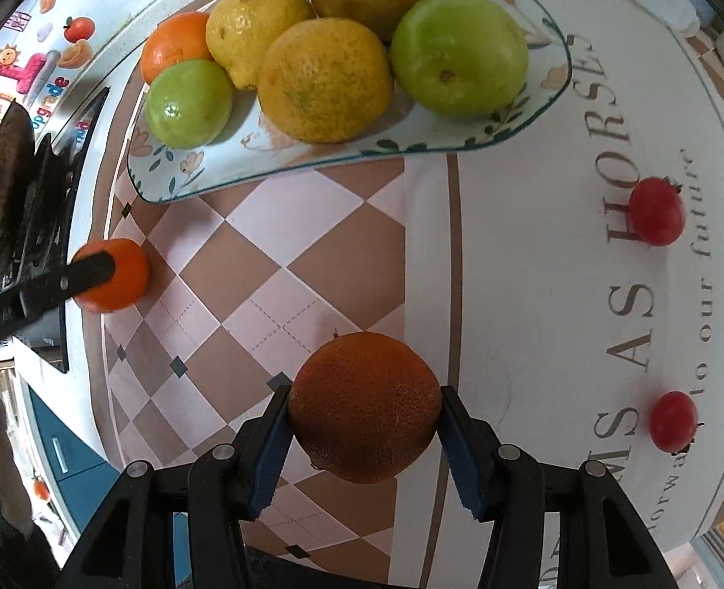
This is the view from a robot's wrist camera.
What depth would a depth sensor at the camera report for the point at <191, 124>? Answer in a sentence. It's roughly 12.6 centimeters from the lens.
What depth would a depth sensor at the camera report for the white lettered cloth located at <542, 274>? Answer in a sentence. It's roughly 11.6 centimeters from the lens.
What depth would a depth sensor at the camera report for the point at <283, 415>? Answer in a sentence. It's roughly 9.5 centimeters from the lens.
What depth would a depth sensor at the camera report for the point at <370, 351>? Answer in a sentence. It's roughly 9.8 centimeters from the lens.
What depth would a depth sensor at the camera report for the point at <286, 169>? Answer in a sentence. It's roughly 12.0 centimeters from the lens.
What depth would a depth sensor at the camera report for the point at <163, 347>? Answer in a sentence. It's roughly 17.8 centimeters from the lens.
So how far away from us is the point at <239, 237> in this picture? Answer in a sentence. That's 15.9 centimeters.
What depth does the camera see the point at <218, 94> at? Tell me briefly. Estimated at 12.6 centimeters.
